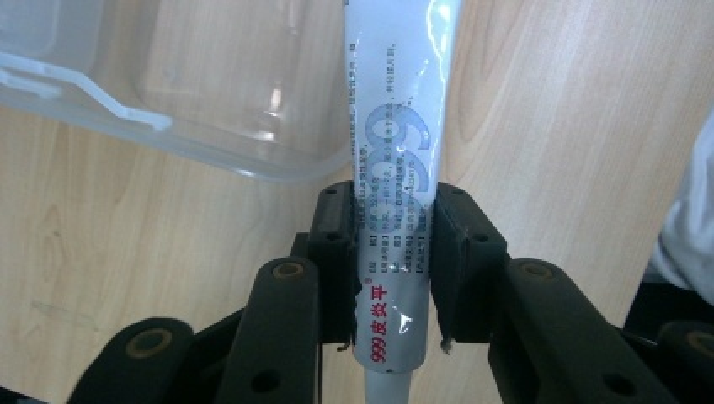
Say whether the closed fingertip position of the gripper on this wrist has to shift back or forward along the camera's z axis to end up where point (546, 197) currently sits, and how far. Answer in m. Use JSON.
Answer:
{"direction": "forward", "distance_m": 0.112}

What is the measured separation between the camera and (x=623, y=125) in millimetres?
214

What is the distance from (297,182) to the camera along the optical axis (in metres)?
0.25

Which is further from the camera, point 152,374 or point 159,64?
point 159,64

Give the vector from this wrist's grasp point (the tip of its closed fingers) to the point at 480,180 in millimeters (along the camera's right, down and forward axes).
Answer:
(68, -21, 116)

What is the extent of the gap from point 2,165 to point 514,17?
0.38 metres

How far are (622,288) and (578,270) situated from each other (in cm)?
2.9

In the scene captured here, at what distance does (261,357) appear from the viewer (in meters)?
0.05

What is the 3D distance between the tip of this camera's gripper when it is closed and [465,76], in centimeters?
14.9

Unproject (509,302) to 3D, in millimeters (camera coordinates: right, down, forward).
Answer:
(29, 19, 68)

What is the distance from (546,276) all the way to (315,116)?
19.4cm

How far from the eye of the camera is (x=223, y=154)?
252 millimetres

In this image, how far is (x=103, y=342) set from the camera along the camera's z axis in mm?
287

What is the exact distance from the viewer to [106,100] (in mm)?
259

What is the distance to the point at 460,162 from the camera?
230 mm

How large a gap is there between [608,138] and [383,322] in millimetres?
199

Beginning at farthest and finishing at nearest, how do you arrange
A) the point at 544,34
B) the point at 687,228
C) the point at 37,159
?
the point at 37,159 → the point at 687,228 → the point at 544,34

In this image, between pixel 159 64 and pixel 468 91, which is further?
pixel 159 64

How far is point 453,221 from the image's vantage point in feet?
0.27

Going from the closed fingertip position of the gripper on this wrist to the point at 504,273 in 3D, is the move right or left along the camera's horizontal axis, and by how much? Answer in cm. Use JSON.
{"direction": "right", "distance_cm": 2.0}

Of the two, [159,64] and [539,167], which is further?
[159,64]

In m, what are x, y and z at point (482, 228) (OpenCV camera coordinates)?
(0.027, 0.006, 0.080)

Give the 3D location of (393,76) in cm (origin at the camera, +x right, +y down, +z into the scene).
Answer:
(0.8, -2.8, 8.1)

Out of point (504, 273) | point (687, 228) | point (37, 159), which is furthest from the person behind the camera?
point (37, 159)

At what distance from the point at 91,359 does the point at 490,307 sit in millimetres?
338

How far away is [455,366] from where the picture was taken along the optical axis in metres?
0.25
